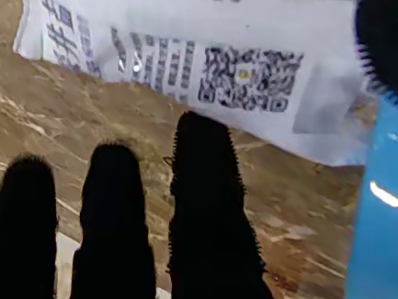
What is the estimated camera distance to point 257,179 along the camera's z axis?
0.676ft

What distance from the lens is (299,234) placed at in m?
0.231

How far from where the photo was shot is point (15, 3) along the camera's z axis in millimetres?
174

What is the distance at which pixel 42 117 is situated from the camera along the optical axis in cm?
24.2

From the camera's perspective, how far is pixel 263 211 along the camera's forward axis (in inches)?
8.89

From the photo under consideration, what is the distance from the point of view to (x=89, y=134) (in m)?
0.236

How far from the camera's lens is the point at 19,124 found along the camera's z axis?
261 millimetres

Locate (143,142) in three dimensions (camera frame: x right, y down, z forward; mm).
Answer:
(-25, -3, 220)

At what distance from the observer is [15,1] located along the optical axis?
0.173 m

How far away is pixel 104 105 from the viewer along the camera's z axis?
0.208m
